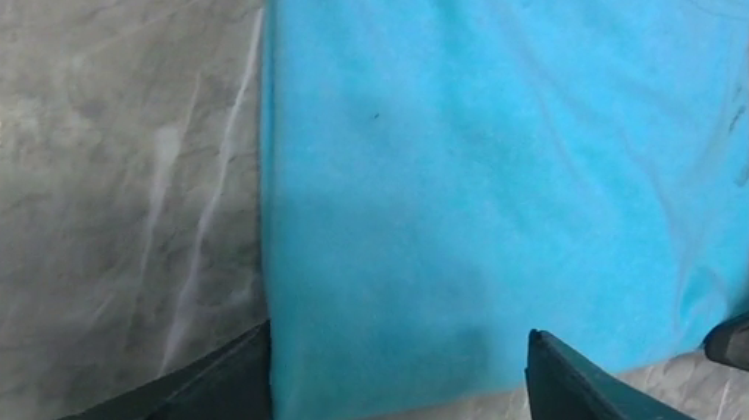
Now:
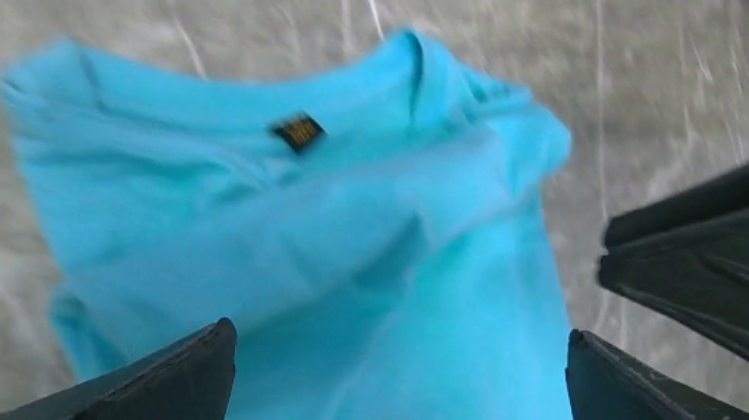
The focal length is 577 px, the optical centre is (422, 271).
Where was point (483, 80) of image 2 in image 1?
out of view
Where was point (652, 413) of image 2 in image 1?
on the gripper
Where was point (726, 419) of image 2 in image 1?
on the gripper
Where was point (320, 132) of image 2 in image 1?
out of view
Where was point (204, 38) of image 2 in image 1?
out of view
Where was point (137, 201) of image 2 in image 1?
out of view
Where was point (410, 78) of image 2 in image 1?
out of view
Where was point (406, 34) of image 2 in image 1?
out of view
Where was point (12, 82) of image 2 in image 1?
out of view
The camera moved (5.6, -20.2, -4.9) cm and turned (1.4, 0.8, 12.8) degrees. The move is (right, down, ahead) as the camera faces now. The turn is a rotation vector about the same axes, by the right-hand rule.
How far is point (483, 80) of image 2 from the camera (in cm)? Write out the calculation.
Match in image 1: out of view, so can't triangulate
Depth by eye ≈ 31.6 cm
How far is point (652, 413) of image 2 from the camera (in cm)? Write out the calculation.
Match in image 1: it moves with the camera, so can't triangulate
Depth by eye ≈ 9.4 cm
